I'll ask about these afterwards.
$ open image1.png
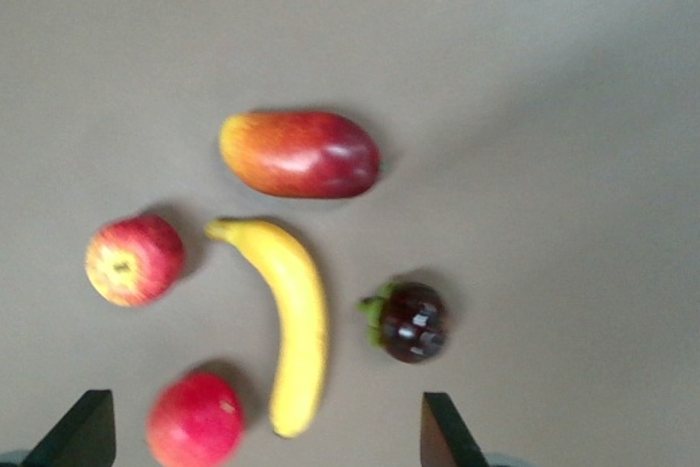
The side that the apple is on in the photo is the left.
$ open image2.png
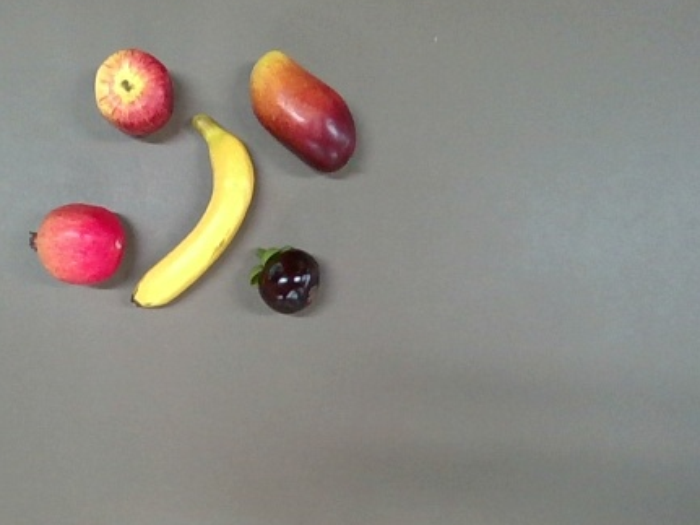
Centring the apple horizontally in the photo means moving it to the right.
